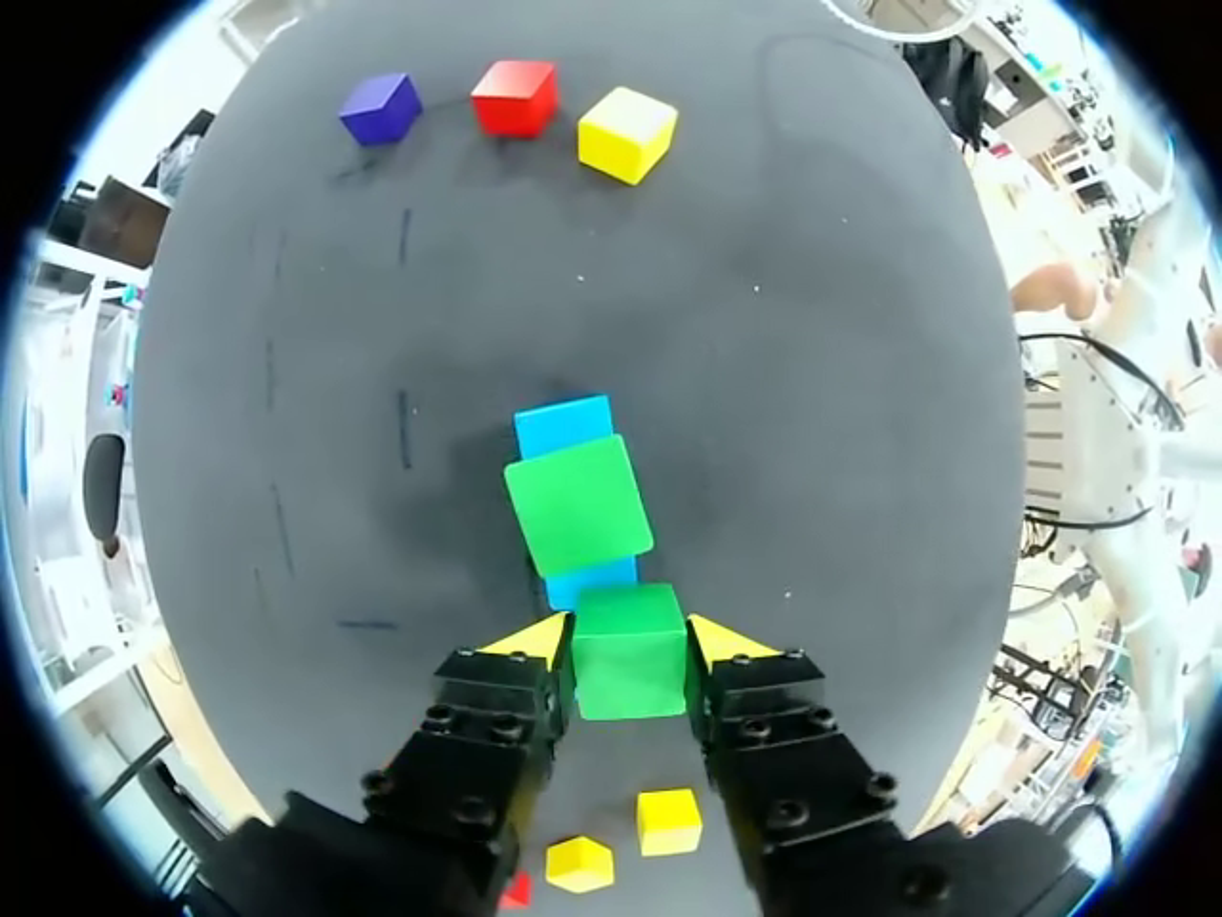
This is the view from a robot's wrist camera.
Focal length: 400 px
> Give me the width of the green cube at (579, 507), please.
2.9 cm
